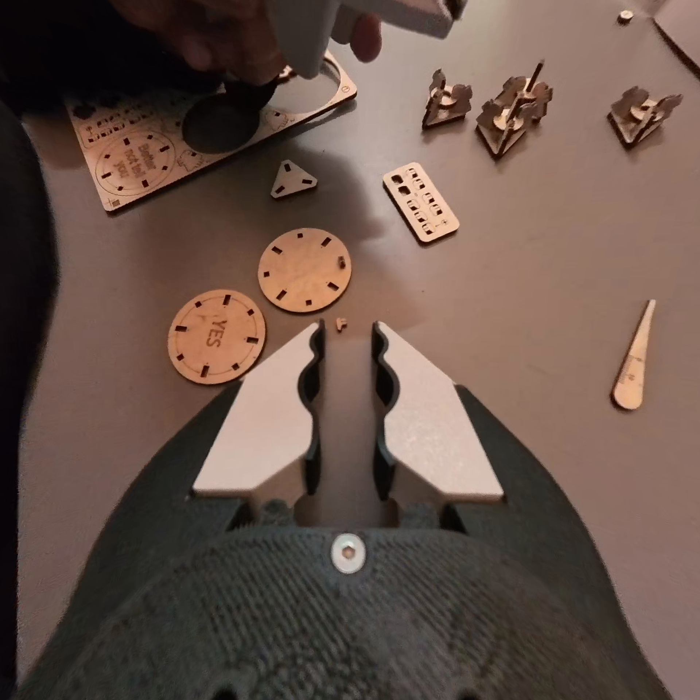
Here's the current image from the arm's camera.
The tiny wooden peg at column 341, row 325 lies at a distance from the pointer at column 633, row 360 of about 14.3 centimeters.
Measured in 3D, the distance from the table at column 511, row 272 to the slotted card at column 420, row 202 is 6.6 centimeters.
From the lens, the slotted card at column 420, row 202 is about 17.3 centimeters away.
